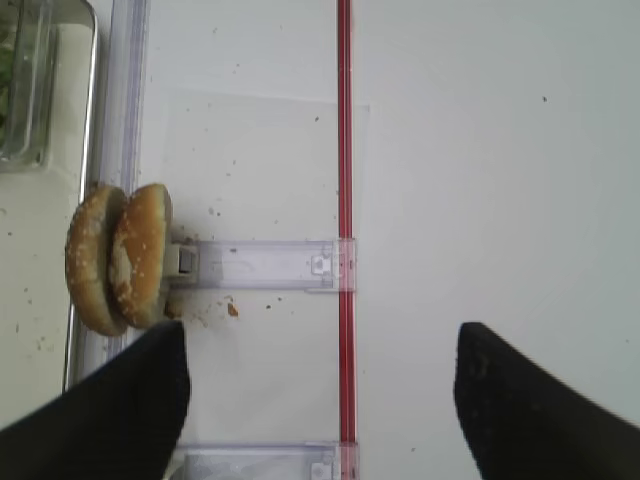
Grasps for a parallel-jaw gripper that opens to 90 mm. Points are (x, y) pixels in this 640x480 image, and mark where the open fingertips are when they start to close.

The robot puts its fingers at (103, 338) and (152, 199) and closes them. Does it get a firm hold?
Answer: No

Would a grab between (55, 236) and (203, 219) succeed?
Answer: Yes

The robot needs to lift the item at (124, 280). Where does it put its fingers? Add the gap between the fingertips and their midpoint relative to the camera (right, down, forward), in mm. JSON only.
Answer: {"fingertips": [[57, 268], [199, 248]], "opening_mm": 84, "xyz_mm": [-115, 20, 292]}

